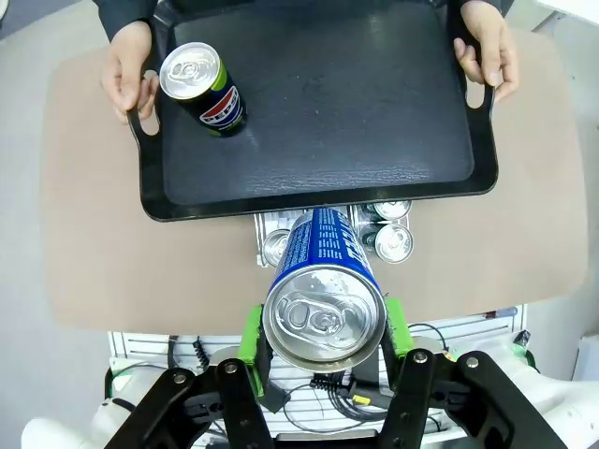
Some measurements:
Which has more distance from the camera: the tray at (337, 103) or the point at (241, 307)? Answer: The point at (241, 307)
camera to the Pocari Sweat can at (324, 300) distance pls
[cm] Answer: ~12.7 centimeters
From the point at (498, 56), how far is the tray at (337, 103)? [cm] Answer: ~19.5 centimeters
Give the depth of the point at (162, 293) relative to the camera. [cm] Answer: ~57.6 centimeters
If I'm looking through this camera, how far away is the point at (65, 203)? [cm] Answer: ~57.7 centimeters
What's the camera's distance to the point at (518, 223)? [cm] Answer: ~56.0 centimeters
